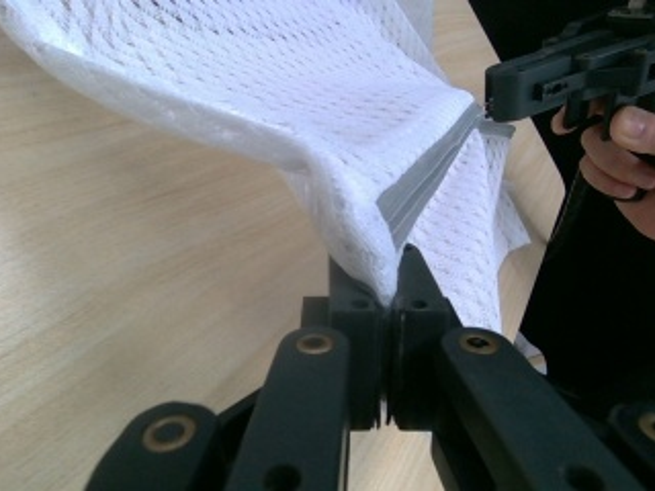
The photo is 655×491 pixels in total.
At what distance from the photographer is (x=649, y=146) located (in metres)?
0.23

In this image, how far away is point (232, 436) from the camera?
6.4 cm

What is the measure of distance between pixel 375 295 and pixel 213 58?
120mm

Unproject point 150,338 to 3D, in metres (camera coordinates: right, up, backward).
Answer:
(-0.049, -0.026, -0.124)

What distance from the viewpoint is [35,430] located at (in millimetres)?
99

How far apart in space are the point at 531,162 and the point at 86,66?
0.46 metres

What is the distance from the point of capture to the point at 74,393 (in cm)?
10.7

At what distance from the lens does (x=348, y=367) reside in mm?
68

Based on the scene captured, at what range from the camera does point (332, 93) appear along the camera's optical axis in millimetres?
199

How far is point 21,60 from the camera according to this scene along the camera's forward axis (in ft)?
0.40

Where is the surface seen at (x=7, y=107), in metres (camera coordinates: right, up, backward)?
(-0.085, 0.037, -0.117)

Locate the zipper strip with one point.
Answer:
(426, 185)

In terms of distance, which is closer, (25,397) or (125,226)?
(25,397)

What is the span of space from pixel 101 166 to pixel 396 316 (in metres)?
0.10

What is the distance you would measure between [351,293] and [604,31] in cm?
23.5

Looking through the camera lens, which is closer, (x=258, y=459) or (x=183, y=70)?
(x=258, y=459)

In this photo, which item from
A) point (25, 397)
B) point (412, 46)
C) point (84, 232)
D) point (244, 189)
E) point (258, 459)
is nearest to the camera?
point (258, 459)

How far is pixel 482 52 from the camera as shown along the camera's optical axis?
0.47 meters
